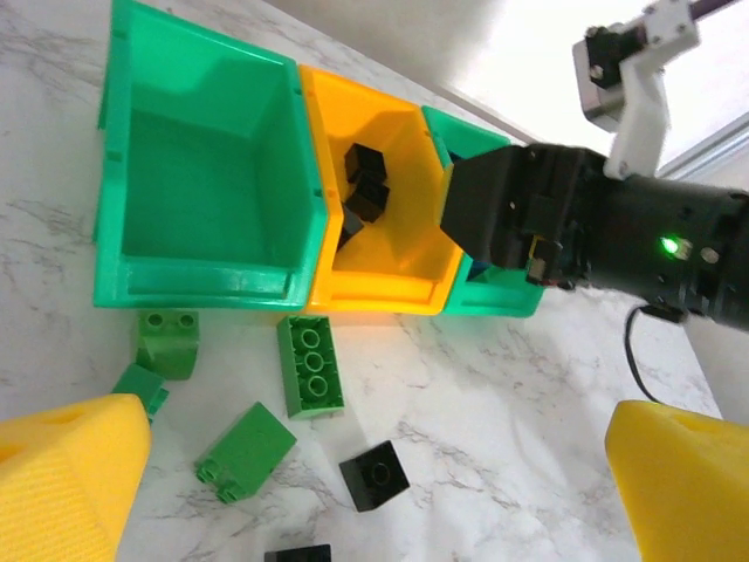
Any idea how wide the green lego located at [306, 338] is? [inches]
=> That'd be about 1.4 in.
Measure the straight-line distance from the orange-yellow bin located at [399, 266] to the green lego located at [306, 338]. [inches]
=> 5.0 in
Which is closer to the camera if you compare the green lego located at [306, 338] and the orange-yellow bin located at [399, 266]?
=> That would be the green lego.
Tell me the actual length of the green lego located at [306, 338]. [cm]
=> It's 6.6 cm long.
